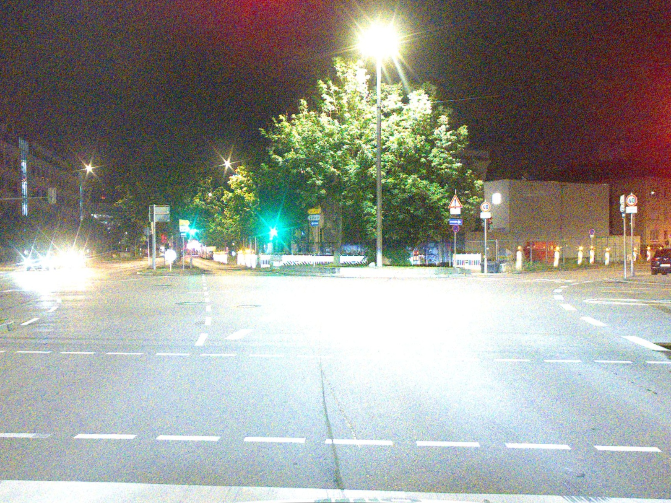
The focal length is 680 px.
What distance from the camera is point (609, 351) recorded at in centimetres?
1018

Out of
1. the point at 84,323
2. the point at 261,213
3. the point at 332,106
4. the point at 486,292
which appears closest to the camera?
the point at 84,323

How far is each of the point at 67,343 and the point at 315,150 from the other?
1114 inches

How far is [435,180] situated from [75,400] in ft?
130

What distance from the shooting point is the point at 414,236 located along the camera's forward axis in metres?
48.1

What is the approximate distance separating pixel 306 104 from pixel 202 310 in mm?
26669

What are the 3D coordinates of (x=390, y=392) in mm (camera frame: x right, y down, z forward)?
(587, 1430, 7236)

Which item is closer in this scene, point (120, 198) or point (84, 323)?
point (84, 323)

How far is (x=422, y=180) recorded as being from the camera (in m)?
44.7

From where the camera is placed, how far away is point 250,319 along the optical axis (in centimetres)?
1480

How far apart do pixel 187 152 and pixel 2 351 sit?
4918cm

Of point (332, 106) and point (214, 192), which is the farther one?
point (214, 192)

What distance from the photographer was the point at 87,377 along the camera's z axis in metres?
8.13

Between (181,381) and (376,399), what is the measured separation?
7.71 ft

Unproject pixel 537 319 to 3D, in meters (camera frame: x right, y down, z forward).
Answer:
(4.28, 1.36, 14.35)

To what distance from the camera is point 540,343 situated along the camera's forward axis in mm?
11002

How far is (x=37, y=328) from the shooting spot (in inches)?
519

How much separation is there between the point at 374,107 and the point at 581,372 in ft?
121

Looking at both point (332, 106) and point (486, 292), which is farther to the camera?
point (332, 106)

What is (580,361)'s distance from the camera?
9282mm

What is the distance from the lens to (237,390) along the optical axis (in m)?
7.39

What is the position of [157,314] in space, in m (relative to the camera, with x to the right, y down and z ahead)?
(-4.16, 1.41, 15.84)

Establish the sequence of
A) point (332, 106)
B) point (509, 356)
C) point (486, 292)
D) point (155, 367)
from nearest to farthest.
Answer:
point (155, 367) < point (509, 356) < point (486, 292) < point (332, 106)
